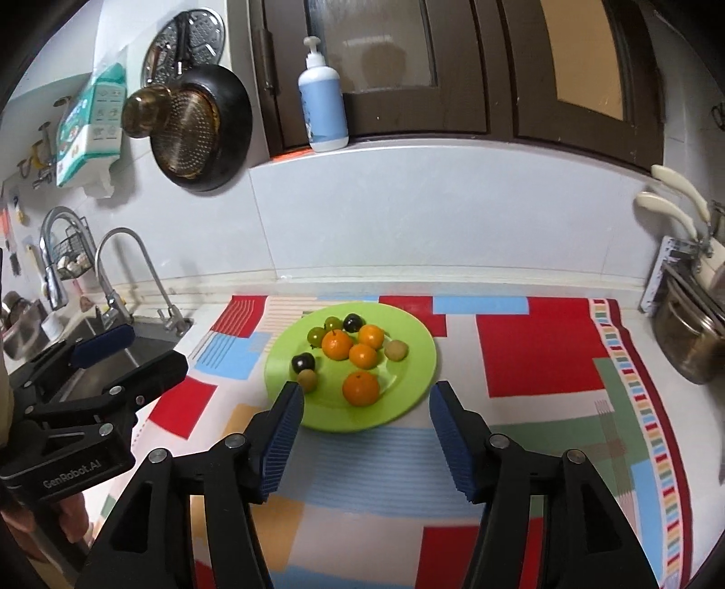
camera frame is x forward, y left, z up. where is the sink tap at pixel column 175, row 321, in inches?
18.3, 15.2, -0.8

